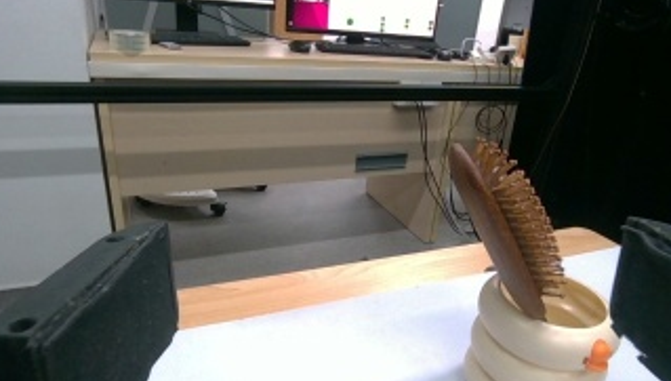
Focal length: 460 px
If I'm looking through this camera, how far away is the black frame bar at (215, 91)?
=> Depth: 3.5 ft.
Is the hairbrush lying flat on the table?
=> No, it's standing in a pot.
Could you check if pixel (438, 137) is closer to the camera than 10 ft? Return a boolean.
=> True
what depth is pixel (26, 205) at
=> Its depth is about 4.2 ft.
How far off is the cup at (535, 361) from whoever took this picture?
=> Around 1.0 ft.
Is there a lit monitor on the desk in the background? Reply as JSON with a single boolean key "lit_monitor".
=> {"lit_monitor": true}
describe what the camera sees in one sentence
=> A wooden hairbrush stands in a cream ribbed pot on a white-covered wooden table between two black gripper fingers, with an office desk and monitors behind.
